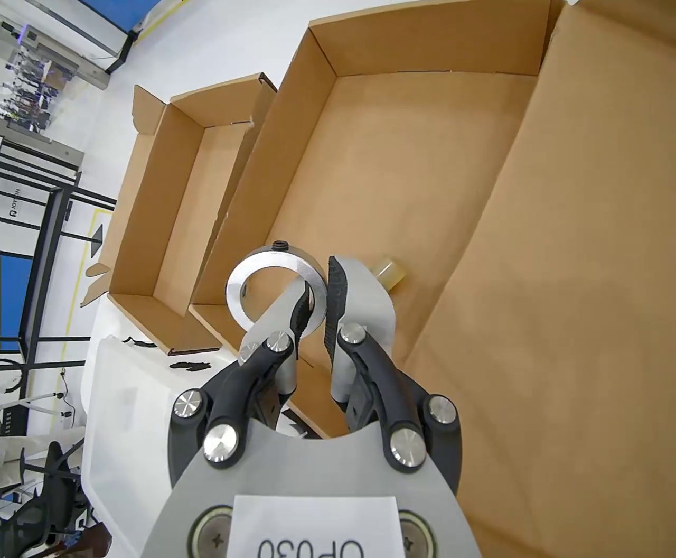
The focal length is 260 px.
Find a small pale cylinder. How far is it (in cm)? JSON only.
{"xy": [388, 272], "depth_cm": 22.1}
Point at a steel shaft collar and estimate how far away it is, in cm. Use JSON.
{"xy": [236, 291], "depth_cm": 13.0}
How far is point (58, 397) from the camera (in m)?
2.480
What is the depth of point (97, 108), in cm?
326.3
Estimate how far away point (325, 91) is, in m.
0.287
